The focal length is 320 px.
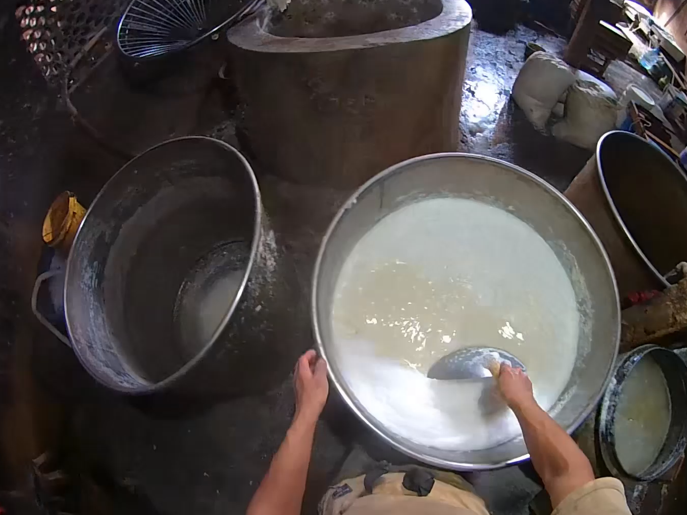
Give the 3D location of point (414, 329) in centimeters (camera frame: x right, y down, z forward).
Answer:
(18.6, 19.2, 80.5)

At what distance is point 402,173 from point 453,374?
53.4cm

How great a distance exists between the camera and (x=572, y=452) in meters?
0.301

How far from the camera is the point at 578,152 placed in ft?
6.415

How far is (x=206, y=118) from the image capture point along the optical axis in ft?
6.278

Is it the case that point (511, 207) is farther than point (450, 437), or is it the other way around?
point (511, 207)

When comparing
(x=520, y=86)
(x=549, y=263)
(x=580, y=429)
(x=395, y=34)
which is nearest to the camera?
(x=580, y=429)

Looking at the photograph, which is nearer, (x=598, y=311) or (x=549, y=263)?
(x=598, y=311)

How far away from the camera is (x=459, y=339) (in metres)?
0.801

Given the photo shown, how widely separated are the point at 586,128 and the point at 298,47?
1.821 m

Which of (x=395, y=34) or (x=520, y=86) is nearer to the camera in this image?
(x=395, y=34)

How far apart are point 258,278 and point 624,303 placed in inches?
44.78

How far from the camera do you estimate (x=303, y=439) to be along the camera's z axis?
0.427m

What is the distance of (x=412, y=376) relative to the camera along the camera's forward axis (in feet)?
2.484

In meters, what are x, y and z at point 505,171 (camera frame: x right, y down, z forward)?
(0.447, -0.251, 0.781)

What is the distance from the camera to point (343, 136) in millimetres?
1225

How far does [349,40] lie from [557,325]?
1.129 m

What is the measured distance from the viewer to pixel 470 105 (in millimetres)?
1942

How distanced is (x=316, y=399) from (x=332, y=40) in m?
1.079

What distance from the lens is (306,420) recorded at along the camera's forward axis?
445mm

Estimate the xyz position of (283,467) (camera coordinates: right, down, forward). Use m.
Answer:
(-0.108, 0.316, 0.398)

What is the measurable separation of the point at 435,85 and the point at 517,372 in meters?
1.201

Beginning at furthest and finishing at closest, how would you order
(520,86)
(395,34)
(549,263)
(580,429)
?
(520,86) > (395,34) > (549,263) > (580,429)
